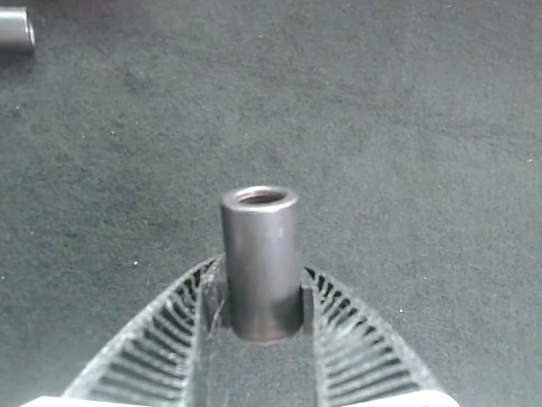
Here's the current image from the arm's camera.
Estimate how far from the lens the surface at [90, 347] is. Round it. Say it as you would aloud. Eighteen centimetres.
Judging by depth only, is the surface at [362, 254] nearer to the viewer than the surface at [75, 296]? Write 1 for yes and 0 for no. 0
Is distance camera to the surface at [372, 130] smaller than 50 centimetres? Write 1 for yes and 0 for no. 1
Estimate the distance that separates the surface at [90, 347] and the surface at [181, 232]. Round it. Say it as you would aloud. Six centimetres.
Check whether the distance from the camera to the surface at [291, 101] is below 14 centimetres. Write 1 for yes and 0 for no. 0
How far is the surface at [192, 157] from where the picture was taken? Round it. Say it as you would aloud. Twenty-one centimetres.
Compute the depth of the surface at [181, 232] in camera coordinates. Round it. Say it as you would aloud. Twenty centimetres.
